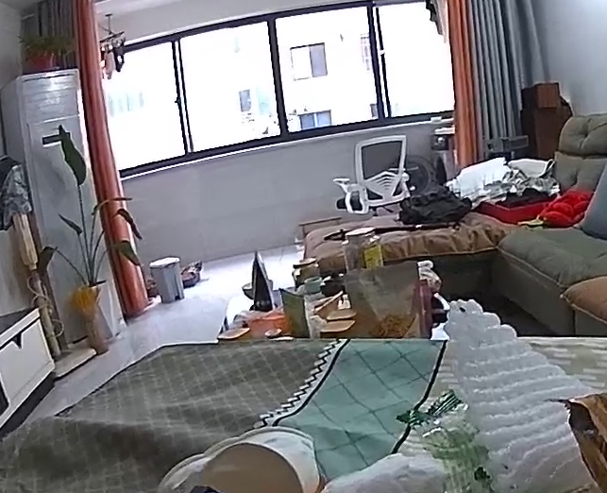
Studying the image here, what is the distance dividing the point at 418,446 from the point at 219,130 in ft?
16.50

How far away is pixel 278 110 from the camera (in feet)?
16.77

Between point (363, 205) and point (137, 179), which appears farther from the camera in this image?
point (137, 179)

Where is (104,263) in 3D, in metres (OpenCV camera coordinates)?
(-1.302, 0.077, 3.619)

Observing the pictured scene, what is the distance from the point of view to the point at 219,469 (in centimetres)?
23.6

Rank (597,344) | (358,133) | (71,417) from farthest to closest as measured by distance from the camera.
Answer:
(358,133) > (71,417) > (597,344)

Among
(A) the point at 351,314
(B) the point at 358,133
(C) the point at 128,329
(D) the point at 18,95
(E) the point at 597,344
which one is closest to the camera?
(E) the point at 597,344

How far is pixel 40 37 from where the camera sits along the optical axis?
11.636 ft

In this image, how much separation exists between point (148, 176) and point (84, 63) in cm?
153.9

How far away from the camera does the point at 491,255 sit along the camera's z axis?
236.7 cm

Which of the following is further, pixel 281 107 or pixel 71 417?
pixel 281 107

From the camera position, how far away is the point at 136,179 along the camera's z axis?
503.9 centimetres

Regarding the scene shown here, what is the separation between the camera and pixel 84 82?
143.62 inches

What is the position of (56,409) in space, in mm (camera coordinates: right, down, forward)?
(-1219, 706, 2526)

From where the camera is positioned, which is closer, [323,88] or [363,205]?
[363,205]

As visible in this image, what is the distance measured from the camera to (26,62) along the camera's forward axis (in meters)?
3.50

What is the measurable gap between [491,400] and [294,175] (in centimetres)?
484.6

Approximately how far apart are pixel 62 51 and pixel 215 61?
1797mm

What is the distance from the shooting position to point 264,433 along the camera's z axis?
1.019 ft

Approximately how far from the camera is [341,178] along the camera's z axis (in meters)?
4.49

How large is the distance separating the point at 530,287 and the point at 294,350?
1.75m

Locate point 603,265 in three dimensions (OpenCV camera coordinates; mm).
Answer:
(962, 47, 1700)

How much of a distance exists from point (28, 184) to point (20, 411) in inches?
54.85
